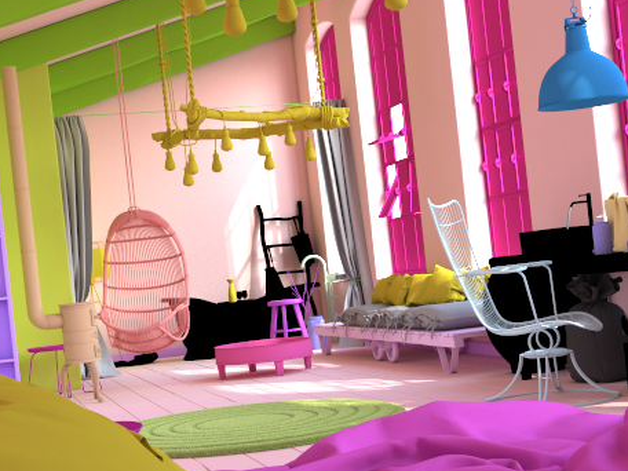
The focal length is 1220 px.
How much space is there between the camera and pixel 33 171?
1131cm

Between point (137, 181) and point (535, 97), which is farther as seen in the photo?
point (137, 181)

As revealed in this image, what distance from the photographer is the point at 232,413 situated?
761 centimetres

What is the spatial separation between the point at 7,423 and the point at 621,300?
7.19 metres

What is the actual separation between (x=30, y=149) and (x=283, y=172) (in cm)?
461

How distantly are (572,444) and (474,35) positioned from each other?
8.10 m

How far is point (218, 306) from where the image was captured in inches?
538

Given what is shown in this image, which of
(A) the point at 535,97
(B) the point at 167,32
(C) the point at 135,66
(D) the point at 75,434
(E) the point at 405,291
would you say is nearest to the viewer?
(D) the point at 75,434

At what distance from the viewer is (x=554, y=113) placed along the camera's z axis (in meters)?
9.05

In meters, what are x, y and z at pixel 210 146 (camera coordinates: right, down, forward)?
(-1.29, -1.10, 15.10)

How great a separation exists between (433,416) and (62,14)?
769cm

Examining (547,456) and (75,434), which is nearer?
(75,434)

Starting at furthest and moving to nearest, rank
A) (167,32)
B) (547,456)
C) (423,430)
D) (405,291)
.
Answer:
(167,32) → (405,291) → (423,430) → (547,456)

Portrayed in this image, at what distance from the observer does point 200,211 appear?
15.0 metres

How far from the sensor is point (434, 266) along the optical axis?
11575 mm

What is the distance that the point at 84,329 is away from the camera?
9849 millimetres

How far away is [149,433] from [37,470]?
5660 millimetres

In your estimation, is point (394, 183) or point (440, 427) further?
point (394, 183)

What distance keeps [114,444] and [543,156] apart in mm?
7796

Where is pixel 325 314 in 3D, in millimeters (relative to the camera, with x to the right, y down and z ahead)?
(141, 988, 15233)

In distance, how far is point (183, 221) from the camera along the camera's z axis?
15.0 metres

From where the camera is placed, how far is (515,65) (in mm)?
9580

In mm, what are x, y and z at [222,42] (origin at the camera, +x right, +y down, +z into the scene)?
(-1128, -2368, 15031)
